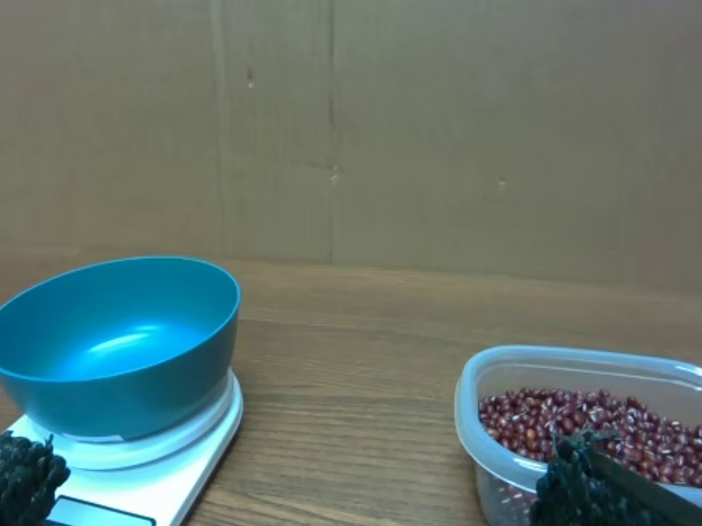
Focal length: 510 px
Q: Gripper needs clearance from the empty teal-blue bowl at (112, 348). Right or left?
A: Right.
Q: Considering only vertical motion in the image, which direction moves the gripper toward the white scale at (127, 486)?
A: Down.
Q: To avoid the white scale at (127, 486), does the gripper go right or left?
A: Right.
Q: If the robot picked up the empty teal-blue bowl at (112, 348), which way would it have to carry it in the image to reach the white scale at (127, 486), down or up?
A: Down.
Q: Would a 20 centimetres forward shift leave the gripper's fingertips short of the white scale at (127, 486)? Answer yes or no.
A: No.
